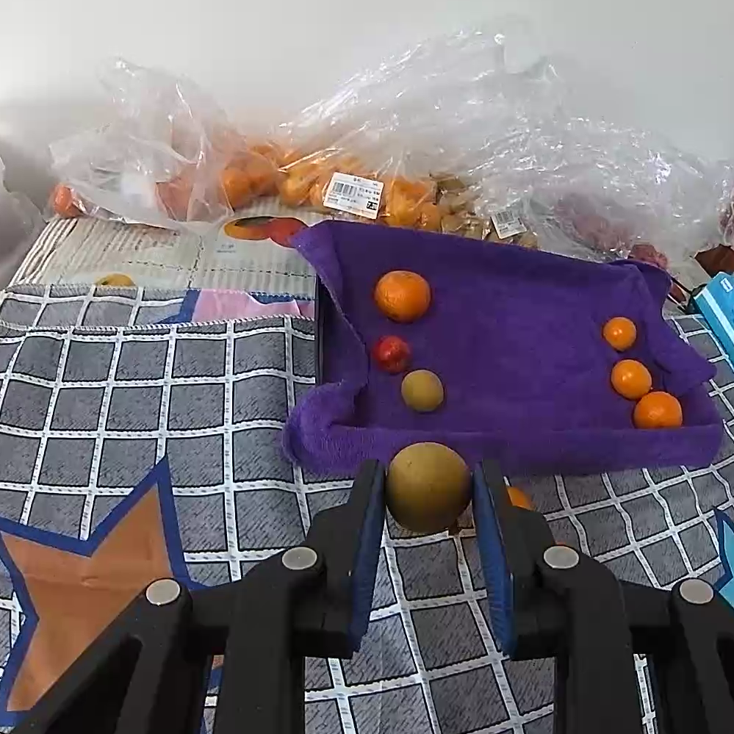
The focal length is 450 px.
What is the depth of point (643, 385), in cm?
34.4
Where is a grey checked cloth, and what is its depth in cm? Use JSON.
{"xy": [57, 412], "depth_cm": 21.4}
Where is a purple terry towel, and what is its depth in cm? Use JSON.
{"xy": [510, 333], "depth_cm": 37.3}
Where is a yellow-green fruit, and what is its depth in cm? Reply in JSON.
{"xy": [428, 485], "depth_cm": 11.5}
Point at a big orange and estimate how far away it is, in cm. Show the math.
Position in the image: (400, 293)
Endpoints: (374, 296), (430, 296)
Span in pixels = 430 - 374 = 56 px
Physical span ~ 4.2 cm
Depth = focal length * physical span / span in pixels = 450 * 4.2 / 56 = 33.8 cm
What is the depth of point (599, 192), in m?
0.417
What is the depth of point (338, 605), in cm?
6.7
